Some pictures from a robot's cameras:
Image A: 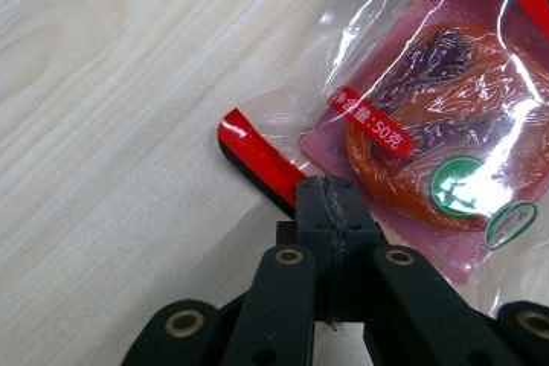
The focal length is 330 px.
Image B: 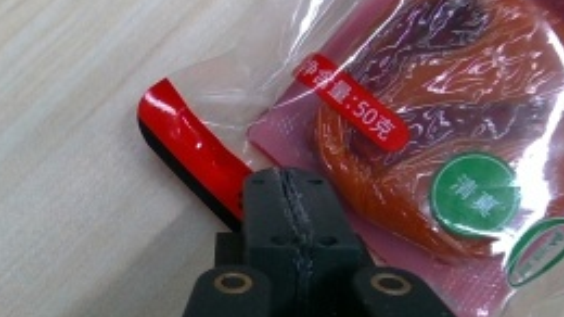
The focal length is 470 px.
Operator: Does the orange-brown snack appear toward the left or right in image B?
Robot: right
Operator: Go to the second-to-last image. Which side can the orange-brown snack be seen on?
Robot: right
